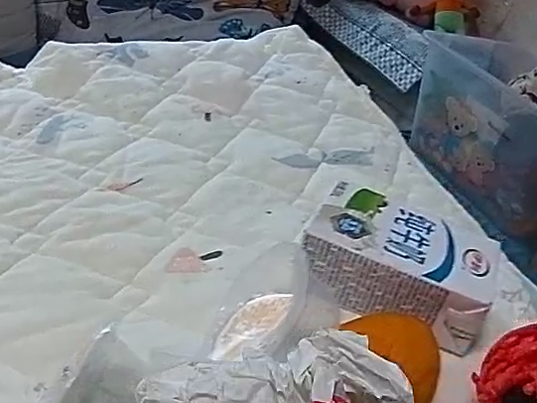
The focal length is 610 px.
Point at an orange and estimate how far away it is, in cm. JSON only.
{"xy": [401, 337], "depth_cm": 29.3}
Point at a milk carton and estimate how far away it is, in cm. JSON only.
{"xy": [379, 253], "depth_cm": 31.3}
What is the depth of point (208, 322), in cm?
31.2
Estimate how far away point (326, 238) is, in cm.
31.6
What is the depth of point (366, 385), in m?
0.122
